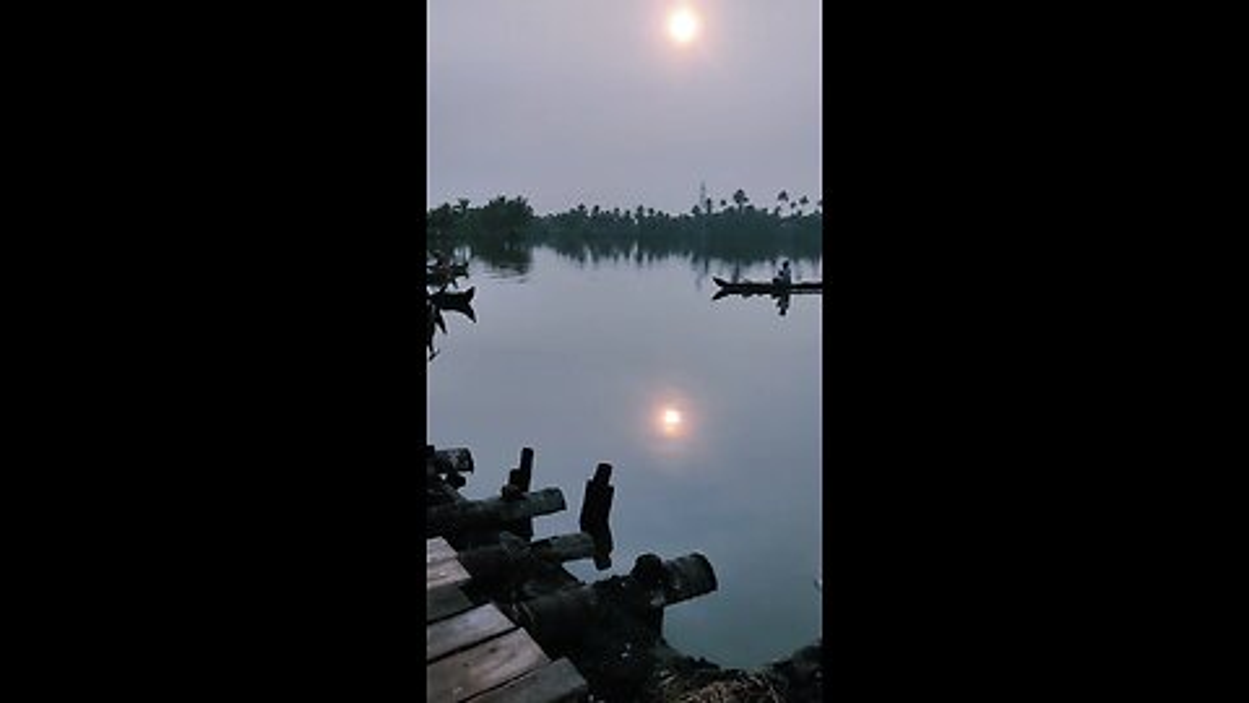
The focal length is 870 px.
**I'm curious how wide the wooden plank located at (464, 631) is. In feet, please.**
0.4ft

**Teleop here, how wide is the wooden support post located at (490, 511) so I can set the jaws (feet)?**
0.5ft

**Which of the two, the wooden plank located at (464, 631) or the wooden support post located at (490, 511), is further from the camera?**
the wooden support post

